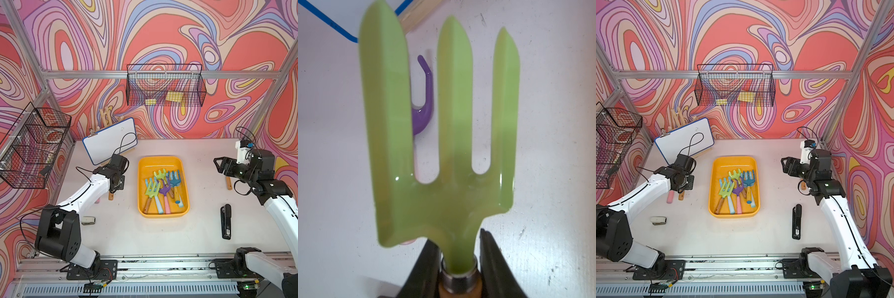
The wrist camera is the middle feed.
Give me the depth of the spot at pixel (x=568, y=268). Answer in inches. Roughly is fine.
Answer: 7 inches.
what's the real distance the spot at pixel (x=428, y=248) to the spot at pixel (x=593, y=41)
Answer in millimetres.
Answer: 232 millimetres.
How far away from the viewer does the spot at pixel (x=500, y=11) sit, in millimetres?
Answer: 188 millimetres.
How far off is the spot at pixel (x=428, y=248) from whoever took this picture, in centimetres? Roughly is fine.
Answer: 8 centimetres.
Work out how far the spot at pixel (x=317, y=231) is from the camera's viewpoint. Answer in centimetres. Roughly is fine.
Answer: 27 centimetres.
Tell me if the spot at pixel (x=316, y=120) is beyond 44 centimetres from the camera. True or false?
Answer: False.
